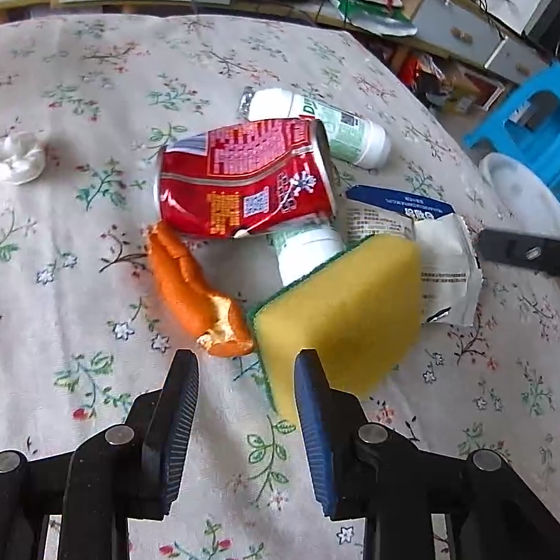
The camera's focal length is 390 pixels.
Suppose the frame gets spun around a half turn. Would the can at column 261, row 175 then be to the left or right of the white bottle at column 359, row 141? right
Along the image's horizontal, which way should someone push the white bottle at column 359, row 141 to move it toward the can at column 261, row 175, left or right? left
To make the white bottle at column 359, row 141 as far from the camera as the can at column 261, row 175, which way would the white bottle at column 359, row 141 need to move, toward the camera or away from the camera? toward the camera
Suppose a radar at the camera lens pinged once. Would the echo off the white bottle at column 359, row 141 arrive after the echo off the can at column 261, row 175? yes
